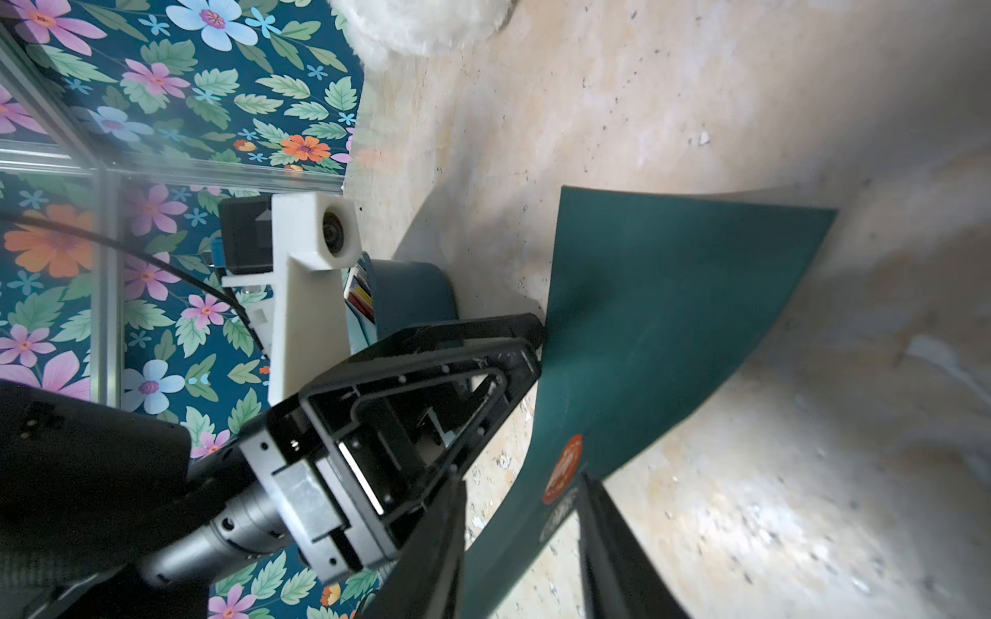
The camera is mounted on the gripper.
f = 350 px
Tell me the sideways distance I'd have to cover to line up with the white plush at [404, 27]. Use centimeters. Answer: 5.3 cm left or so.
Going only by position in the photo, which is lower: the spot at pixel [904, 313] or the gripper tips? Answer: The gripper tips are lower in the photo.
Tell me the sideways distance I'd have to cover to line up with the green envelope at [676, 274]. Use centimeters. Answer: 5.6 cm right or so.
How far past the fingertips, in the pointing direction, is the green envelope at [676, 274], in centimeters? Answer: Estimated 4.7 cm.
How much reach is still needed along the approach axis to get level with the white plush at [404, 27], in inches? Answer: Roughly 5.7 in.
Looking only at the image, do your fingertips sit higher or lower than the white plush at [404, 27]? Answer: In the image, the fingertips appear lower than the white plush at [404, 27].
